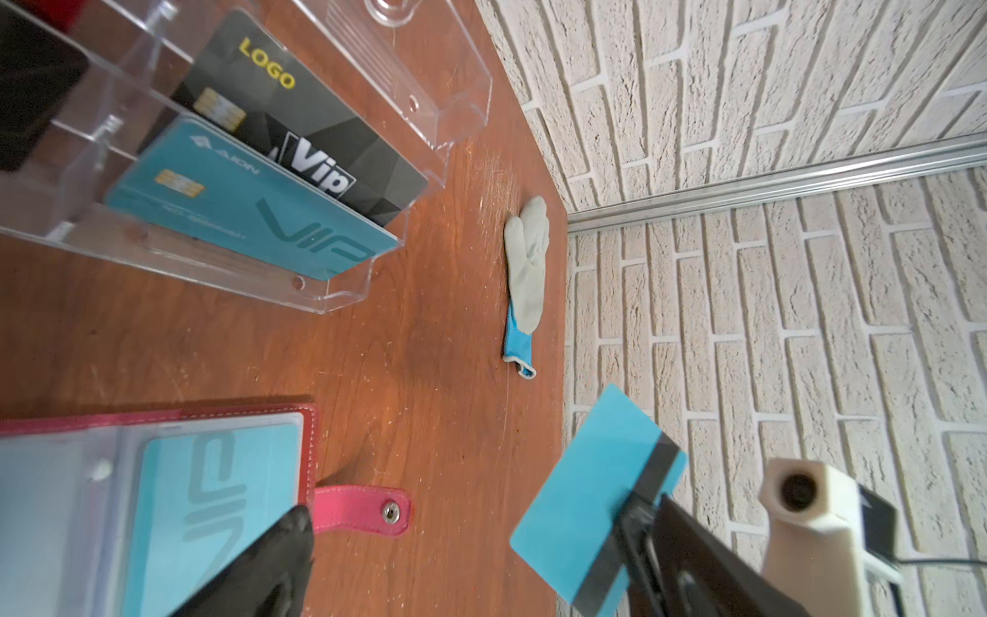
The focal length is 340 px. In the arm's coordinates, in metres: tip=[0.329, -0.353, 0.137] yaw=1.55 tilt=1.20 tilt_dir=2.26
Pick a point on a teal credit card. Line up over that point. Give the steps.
Teal credit card: at (200, 185)
Going straight down, the gripper lands at: (246, 479)
Error right in the picture ~ -0.040 m
Error up in the picture ~ 0.096 m
Picture right, in the arm's axes = (cos(yaw), sin(yaw)) = (cos(1.55), sin(1.55)) = (0.021, 1.000)
Picture up, in the arm's axes = (-sin(yaw), cos(yaw)) = (-1.000, 0.021)
Move = error right * picture right + error up * picture up = -0.040 * (0.021, 1.000) + 0.096 * (-1.000, 0.021) = (-0.097, -0.038) m
Target = tip + move = (0.329, -0.353) + (-0.097, -0.038) = (0.232, -0.391) m
Length of the move = sqrt((-0.097)**2 + (-0.038)**2) = 0.104 m
Lined up before moving (within 0.02 m)? 0.104 >= 0.02, so no
